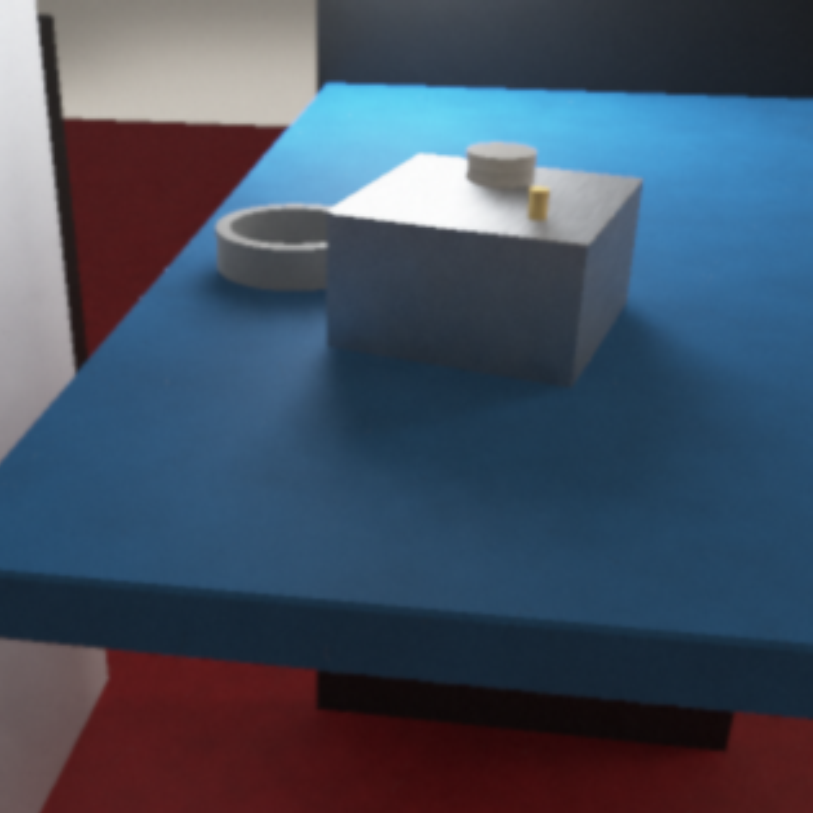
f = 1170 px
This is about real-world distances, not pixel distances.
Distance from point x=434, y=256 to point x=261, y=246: 14.3 cm
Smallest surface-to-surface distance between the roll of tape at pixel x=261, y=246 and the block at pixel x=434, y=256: 2.4 cm
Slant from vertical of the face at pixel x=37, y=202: 0°
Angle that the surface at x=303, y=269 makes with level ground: 90°
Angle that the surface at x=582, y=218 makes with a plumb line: 90°
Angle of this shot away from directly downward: 65°
